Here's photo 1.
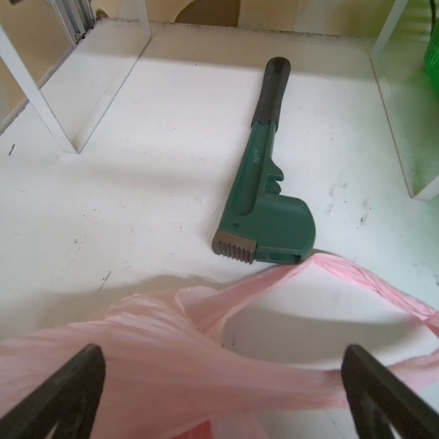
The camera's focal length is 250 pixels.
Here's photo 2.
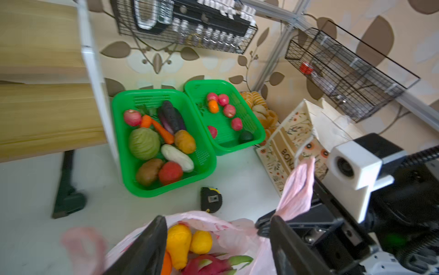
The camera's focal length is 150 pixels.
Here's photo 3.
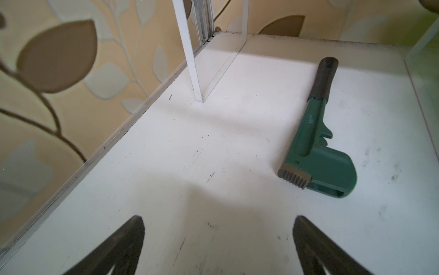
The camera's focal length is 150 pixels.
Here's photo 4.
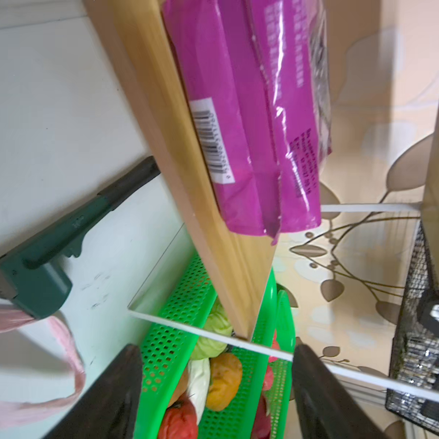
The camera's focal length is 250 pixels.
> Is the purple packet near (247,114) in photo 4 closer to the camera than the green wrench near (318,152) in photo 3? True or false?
True.
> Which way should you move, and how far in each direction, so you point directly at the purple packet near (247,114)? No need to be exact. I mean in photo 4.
2 cm to the right, 8 cm up.
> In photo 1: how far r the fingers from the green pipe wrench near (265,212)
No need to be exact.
9 cm.
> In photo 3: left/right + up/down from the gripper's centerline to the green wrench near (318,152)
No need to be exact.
10 cm to the right, 1 cm up.
